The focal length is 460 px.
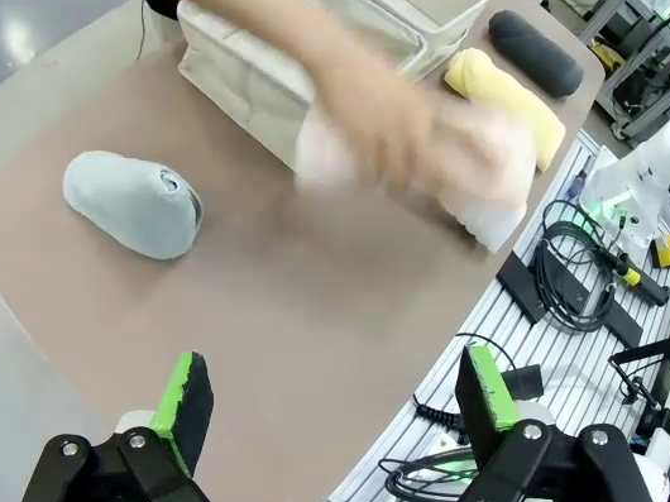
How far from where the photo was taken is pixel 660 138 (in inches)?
29.77

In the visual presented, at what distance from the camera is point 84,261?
49.0 centimetres

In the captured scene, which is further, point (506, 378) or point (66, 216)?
point (506, 378)

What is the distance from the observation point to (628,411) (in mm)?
773

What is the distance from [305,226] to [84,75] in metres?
1.480

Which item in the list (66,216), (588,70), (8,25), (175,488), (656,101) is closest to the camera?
(175,488)

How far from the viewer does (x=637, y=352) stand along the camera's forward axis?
0.656 metres

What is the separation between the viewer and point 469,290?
607mm

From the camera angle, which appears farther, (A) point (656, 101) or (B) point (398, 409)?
(A) point (656, 101)

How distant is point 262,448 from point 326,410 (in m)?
0.086

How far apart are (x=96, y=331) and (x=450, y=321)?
0.439 metres

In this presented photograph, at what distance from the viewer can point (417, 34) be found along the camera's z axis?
56.6 cm

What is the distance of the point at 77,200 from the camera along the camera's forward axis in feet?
1.605

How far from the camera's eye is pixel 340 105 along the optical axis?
373 mm

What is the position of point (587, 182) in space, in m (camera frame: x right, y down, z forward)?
(0.576, -0.151, 0.928)

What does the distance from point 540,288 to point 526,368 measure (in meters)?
0.155

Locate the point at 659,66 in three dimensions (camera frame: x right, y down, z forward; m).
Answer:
(2.066, -1.144, 2.211)

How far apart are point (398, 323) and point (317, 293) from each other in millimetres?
109

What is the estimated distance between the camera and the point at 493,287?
2.585 ft

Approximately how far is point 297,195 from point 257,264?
0.356 ft

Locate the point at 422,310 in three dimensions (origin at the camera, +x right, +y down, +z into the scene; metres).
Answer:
(0.113, 0.077, 0.581)

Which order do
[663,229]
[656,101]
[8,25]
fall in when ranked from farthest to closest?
1. [656,101]
2. [8,25]
3. [663,229]

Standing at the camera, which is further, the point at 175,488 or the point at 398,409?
the point at 398,409
